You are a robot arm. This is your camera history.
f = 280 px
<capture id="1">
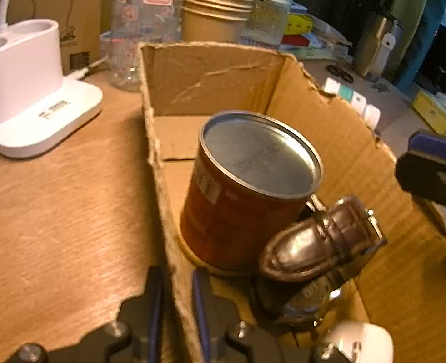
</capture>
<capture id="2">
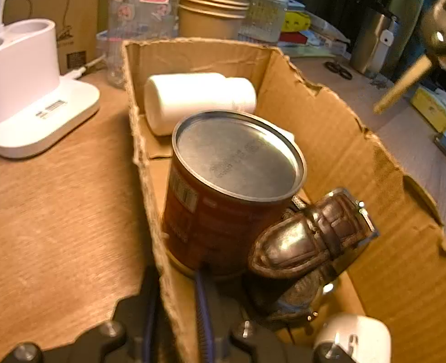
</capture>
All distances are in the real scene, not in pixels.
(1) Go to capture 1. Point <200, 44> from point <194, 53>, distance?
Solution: 0.8 centimeters
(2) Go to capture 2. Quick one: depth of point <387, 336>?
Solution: 10.6 centimeters
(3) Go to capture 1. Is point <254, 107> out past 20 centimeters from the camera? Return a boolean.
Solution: True
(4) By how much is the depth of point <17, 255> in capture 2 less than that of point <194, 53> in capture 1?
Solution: 8.3 centimeters
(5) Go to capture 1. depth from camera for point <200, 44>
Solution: 19.2 centimeters
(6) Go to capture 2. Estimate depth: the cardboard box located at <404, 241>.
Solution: 12.6 centimeters
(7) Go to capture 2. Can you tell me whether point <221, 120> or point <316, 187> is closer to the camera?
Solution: Point <221, 120>
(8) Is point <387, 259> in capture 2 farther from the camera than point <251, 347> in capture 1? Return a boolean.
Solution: True
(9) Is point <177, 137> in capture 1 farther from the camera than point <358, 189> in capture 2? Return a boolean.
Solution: True
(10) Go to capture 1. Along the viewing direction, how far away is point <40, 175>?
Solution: 15.0 centimeters
